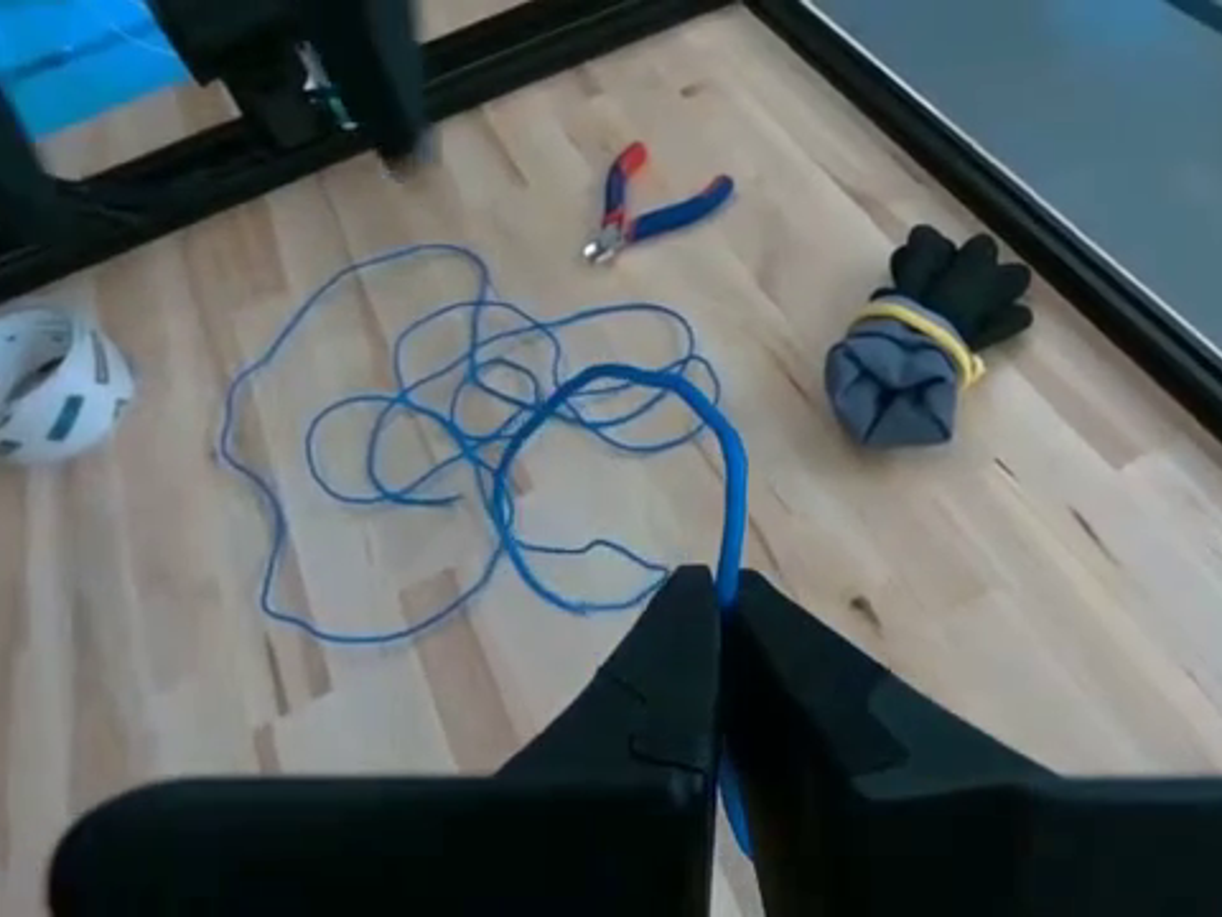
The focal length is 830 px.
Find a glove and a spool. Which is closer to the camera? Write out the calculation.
Glove: at (899, 368), depth ≈ 40.8 cm
Spool: at (11, 357), depth ≈ 51.5 cm
Comparison: 40.8 < 51.5
Answer: glove
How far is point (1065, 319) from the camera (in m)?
0.459
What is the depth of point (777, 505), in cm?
42.2
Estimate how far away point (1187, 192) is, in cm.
154.8
